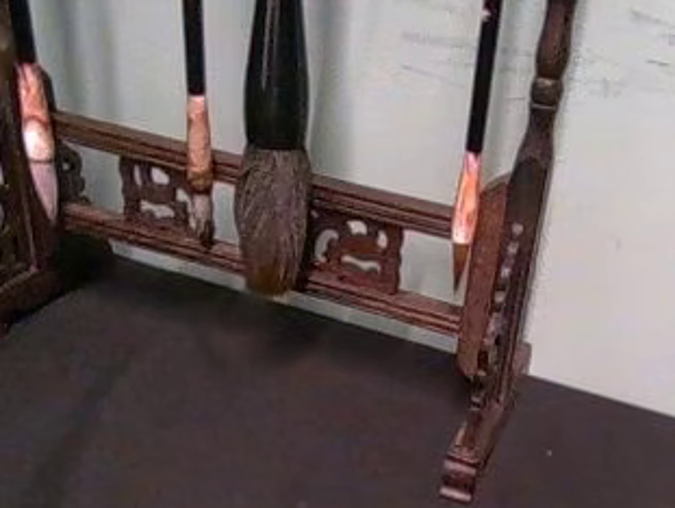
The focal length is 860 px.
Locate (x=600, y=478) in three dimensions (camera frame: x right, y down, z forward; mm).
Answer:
(116, 99, 360)

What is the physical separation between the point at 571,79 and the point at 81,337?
271 mm

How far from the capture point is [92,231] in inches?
17.30

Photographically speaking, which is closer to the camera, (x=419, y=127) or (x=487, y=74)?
(x=487, y=74)

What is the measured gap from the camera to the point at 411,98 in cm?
40.0

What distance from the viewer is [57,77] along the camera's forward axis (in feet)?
1.623

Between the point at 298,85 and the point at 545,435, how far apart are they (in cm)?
19.1

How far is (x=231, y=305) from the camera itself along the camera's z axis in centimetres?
48.0

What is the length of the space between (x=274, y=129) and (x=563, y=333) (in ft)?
0.571

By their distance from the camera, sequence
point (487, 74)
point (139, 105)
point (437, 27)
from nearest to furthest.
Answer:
point (487, 74)
point (437, 27)
point (139, 105)

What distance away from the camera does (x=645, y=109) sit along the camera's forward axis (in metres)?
0.350

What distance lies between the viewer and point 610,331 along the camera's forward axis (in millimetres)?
397

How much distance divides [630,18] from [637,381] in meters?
0.170

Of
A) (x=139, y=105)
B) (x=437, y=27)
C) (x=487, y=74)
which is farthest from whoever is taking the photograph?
(x=139, y=105)

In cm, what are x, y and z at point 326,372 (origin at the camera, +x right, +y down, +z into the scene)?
(-0.5, 5.9, 42.7)

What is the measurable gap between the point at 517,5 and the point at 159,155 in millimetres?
170

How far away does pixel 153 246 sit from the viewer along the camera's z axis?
427mm

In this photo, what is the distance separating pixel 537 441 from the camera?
1.255 ft

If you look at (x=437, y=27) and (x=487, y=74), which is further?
(x=437, y=27)

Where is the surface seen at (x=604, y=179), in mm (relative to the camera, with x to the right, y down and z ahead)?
(117, -33, 370)

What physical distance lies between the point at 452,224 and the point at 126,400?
176 millimetres

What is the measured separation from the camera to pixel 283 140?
0.341 m

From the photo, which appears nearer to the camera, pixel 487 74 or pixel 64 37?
pixel 487 74
